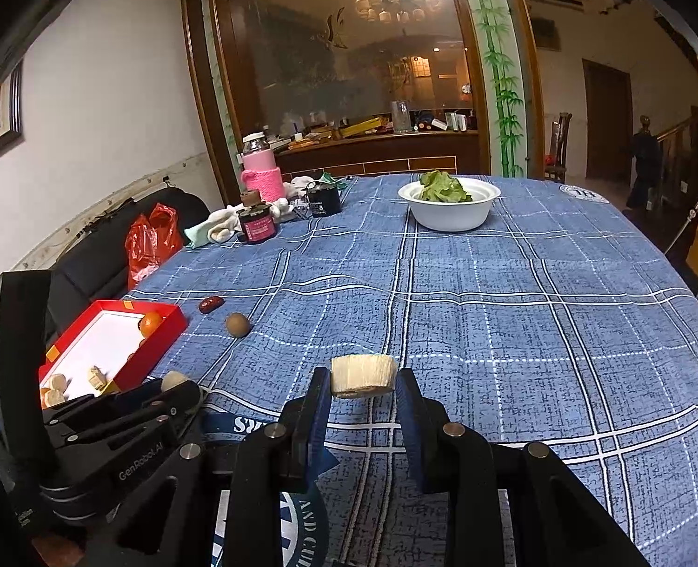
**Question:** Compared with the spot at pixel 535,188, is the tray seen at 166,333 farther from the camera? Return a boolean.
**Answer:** False

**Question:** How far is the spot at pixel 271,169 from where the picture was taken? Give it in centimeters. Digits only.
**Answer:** 56

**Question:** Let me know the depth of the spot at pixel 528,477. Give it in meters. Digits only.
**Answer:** 0.05

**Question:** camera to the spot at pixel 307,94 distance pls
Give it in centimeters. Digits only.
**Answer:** 128

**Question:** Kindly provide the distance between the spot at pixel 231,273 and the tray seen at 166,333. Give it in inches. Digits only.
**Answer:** 6

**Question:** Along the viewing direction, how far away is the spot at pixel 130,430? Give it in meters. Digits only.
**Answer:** 0.09

